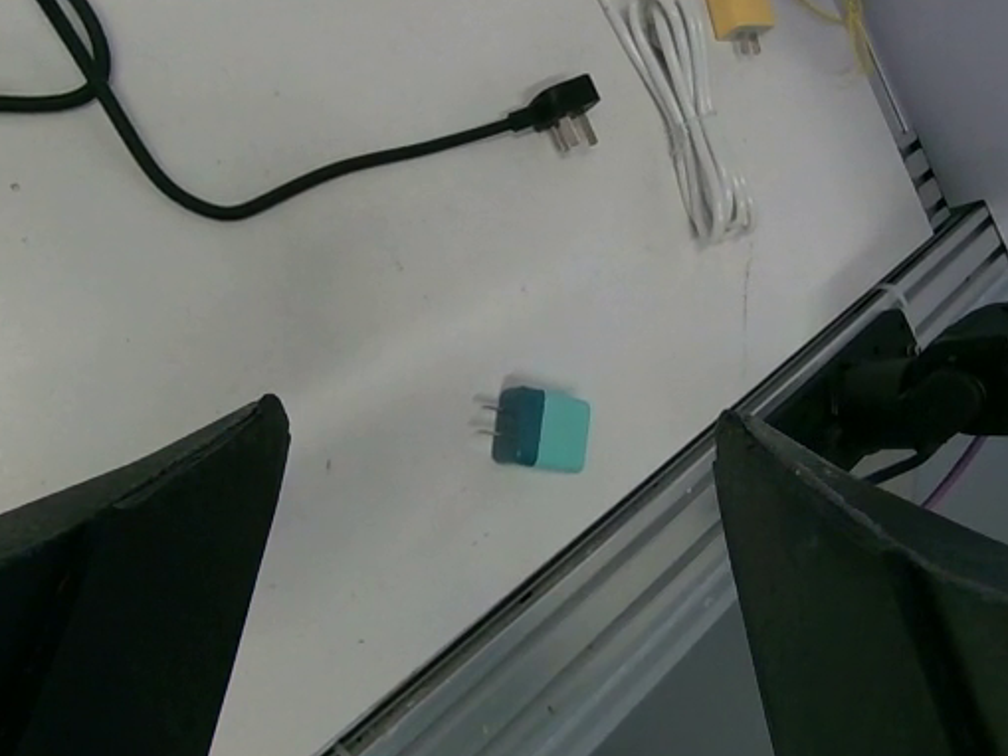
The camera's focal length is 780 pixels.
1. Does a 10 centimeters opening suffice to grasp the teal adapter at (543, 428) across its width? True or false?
True
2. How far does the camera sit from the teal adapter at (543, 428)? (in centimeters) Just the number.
40.6
